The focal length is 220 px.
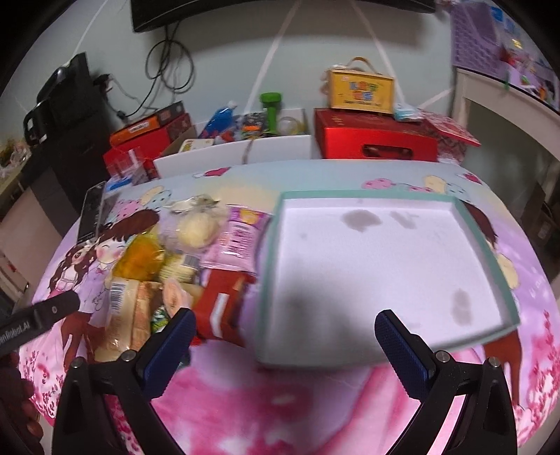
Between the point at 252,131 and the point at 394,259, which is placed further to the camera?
the point at 252,131

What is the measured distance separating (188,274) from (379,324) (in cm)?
21.5

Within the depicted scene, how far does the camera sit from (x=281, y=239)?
0.919 feet

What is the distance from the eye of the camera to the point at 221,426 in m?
0.14

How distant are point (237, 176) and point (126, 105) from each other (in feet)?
2.41

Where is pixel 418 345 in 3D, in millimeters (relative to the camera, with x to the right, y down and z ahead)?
(55, 40, 69)

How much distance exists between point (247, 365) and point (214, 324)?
5.0cm

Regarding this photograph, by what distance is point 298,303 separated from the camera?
0.718ft

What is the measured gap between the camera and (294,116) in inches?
25.80

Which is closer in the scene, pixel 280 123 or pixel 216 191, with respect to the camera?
pixel 216 191

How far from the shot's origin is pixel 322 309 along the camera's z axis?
8.31 inches

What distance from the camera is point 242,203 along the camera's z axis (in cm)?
34.4

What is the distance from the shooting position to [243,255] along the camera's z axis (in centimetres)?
23.8

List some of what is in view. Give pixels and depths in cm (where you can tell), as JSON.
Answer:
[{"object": "black cabinet", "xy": [70, 115]}, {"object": "white shelf", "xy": [507, 101]}, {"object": "shallow white tray", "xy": [385, 259], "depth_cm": 24.1}, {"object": "yellow carton", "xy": [360, 87], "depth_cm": 48.7}, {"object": "pink packet", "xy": [239, 241], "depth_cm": 24.4}]

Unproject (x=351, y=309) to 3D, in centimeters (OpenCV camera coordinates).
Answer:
(6.9, 6.4, 20.6)

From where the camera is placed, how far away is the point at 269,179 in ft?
1.28

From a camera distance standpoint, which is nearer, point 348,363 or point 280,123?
point 348,363

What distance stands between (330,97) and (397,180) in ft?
1.29
